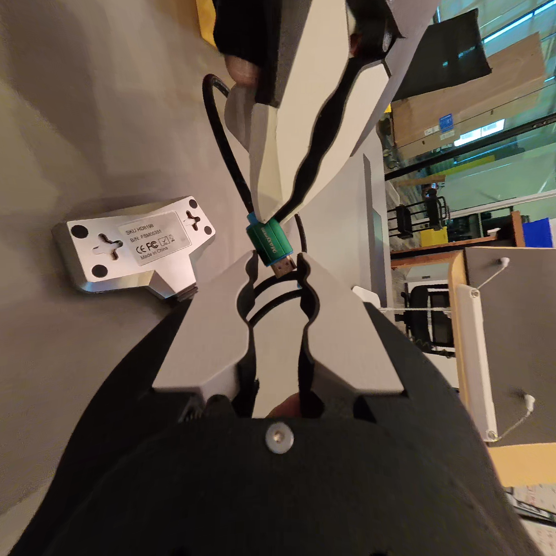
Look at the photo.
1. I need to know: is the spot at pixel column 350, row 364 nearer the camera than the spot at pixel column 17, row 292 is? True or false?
true
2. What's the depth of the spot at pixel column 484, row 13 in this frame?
376.6 centimetres
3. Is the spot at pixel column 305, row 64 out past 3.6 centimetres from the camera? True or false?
true
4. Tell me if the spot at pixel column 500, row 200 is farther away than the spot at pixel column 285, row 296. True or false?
true
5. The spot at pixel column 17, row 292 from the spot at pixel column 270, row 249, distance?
13.1 centimetres
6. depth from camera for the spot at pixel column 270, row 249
13.6 centimetres
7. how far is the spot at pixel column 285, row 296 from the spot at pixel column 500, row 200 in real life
552.2 centimetres
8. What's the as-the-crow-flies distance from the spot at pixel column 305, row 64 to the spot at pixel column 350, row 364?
10.8 centimetres
